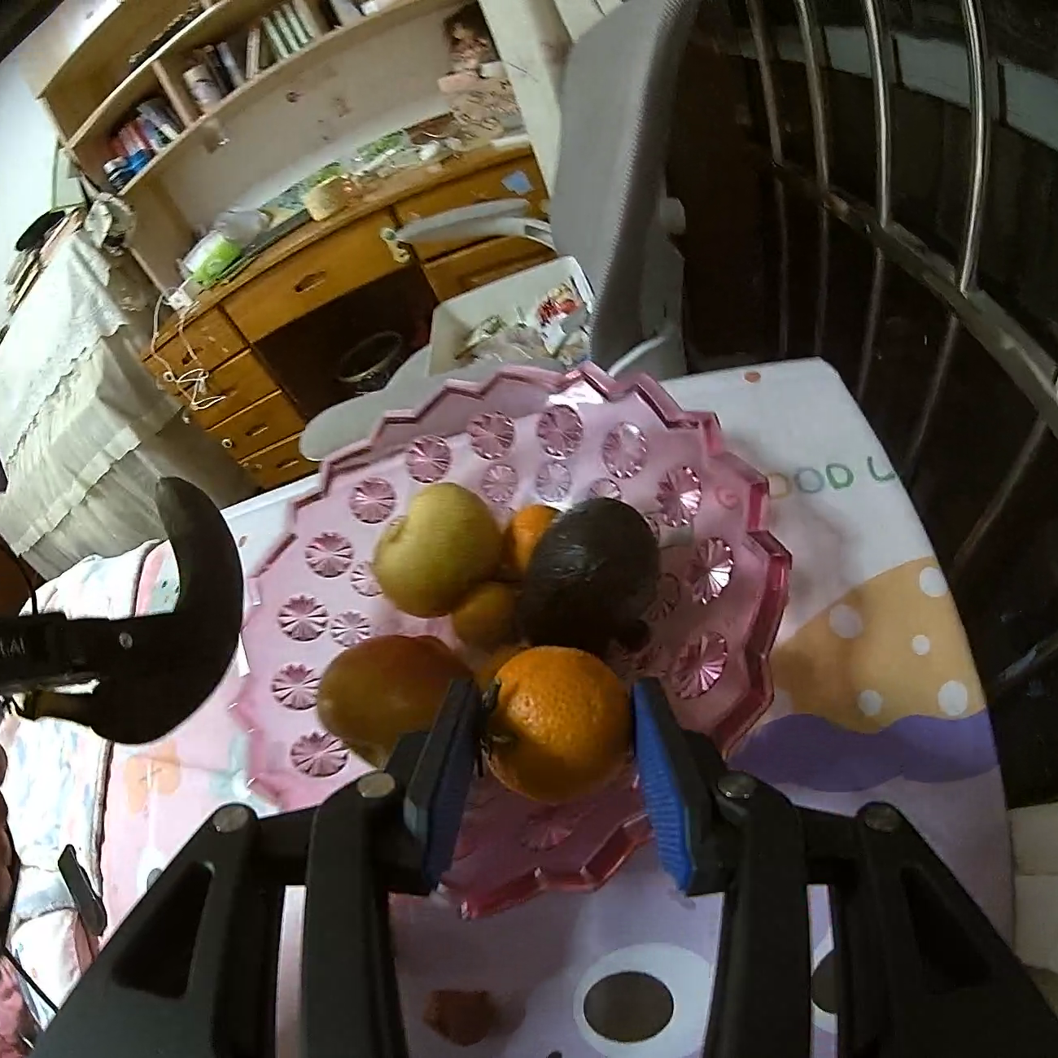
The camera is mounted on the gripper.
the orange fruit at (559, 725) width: 3.5 cm
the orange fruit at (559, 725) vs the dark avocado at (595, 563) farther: the dark avocado
